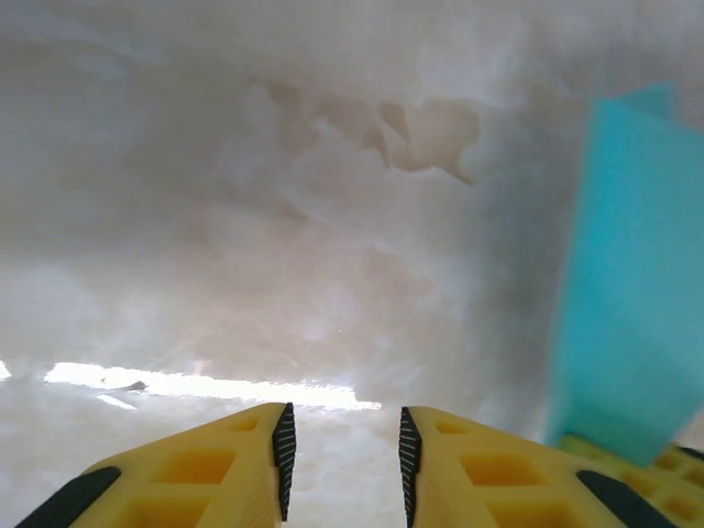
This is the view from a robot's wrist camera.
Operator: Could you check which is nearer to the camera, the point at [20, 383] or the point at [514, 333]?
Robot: The point at [20, 383]
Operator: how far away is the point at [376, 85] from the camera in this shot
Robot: Around 139 mm
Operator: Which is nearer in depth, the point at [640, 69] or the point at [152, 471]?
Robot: The point at [152, 471]
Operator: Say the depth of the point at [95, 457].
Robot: Around 139 mm
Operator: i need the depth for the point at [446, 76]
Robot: Around 146 mm
